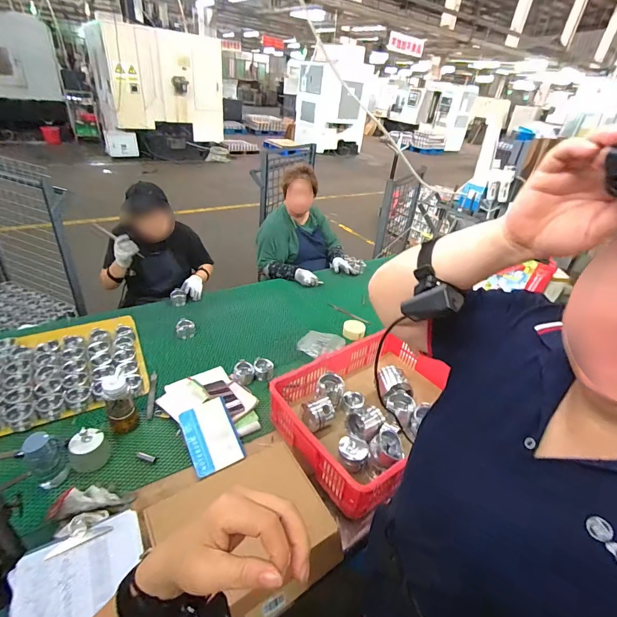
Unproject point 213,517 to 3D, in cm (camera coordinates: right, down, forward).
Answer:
(-7.5, 16.5, 27.5)

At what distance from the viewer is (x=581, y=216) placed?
0.313 metres

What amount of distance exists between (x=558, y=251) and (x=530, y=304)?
6.47 inches

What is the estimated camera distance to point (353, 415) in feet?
3.558

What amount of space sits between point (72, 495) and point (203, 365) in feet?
1.876

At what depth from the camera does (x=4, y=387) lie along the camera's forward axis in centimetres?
106.0

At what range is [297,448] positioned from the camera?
3.280 ft

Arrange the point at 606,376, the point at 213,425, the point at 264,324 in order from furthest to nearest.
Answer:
the point at 264,324 > the point at 213,425 > the point at 606,376

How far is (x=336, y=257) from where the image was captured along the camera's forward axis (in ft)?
6.821

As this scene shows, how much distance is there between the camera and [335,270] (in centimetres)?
198.4

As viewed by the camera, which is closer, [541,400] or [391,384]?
[541,400]

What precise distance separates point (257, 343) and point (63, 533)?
0.844 metres

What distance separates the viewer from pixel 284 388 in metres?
1.106

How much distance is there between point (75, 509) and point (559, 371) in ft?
3.320

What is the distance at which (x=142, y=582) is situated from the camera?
0.298m

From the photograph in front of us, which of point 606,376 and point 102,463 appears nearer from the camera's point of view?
point 606,376

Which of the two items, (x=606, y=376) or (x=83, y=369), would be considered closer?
(x=606, y=376)

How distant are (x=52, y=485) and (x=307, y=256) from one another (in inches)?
61.94

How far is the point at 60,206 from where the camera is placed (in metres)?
1.738

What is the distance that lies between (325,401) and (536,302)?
2.342ft

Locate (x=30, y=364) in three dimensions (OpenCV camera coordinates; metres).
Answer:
(-0.931, 0.188, 1.166)

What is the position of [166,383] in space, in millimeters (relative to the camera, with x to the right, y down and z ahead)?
(-500, 266, 1225)

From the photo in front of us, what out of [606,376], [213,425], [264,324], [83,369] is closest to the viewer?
[606,376]
